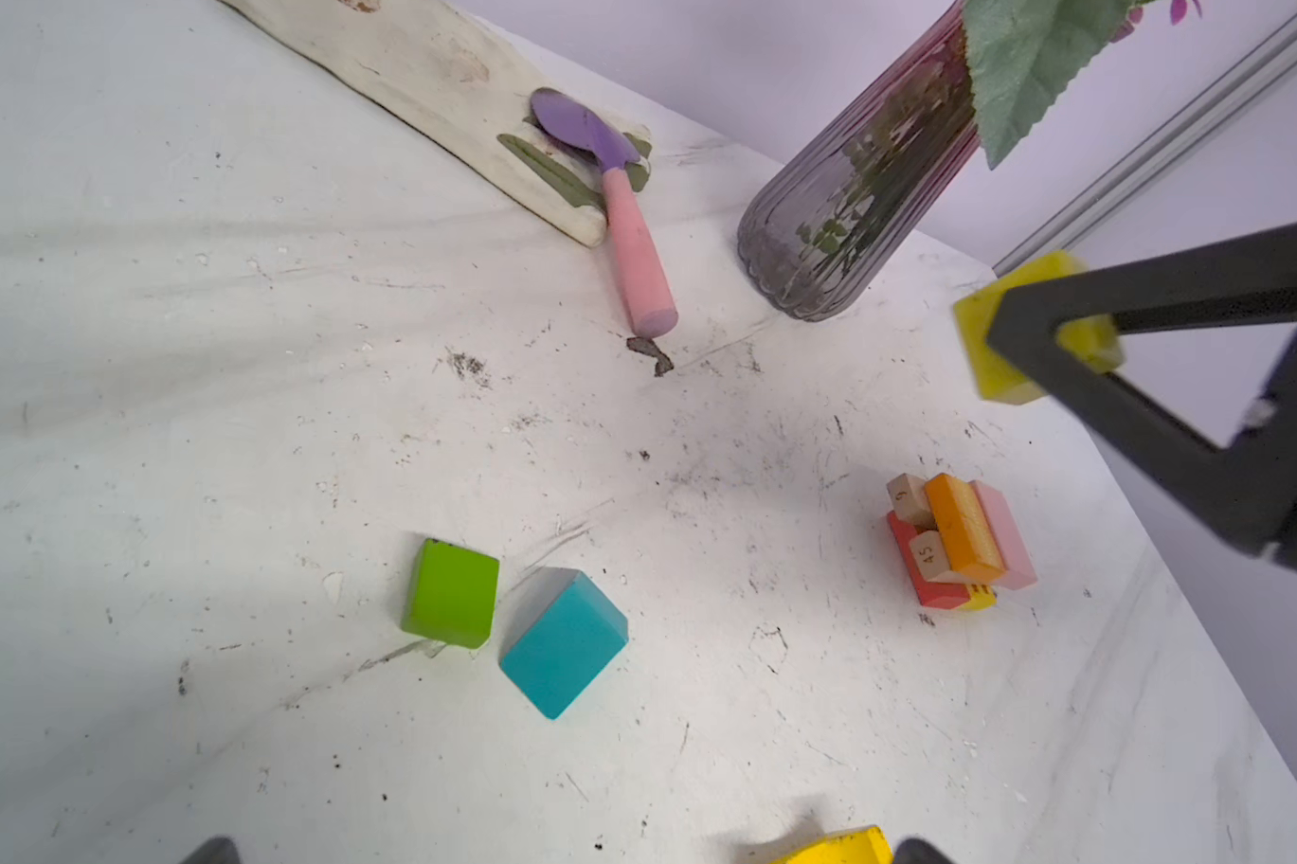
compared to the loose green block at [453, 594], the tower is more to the right in this shot.
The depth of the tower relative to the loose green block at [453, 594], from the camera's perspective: farther.
